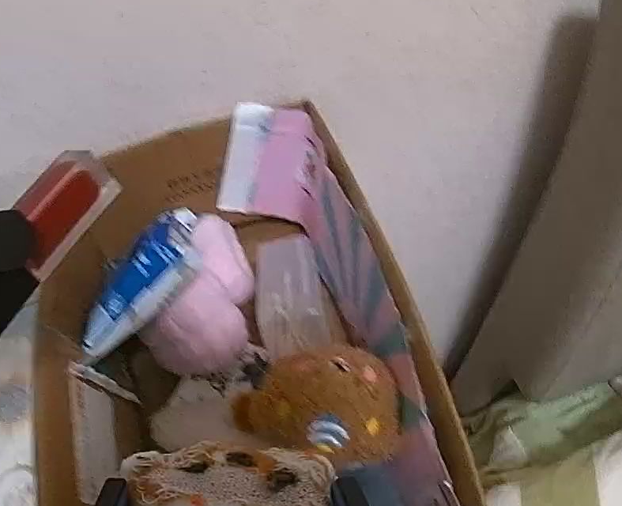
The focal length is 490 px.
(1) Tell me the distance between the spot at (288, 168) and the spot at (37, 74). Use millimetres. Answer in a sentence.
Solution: The distance separating the spot at (288, 168) and the spot at (37, 74) is roughly 165mm.
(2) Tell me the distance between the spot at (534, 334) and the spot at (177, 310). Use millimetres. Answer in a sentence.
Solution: The distance separating the spot at (534, 334) and the spot at (177, 310) is roughly 343mm.
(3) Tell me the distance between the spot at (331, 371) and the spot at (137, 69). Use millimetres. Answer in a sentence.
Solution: The distance separating the spot at (331, 371) and the spot at (137, 69) is roughly 198mm.
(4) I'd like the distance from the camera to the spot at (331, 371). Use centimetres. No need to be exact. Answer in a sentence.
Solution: Seen from the camera, the spot at (331, 371) lies at a depth of 19cm.
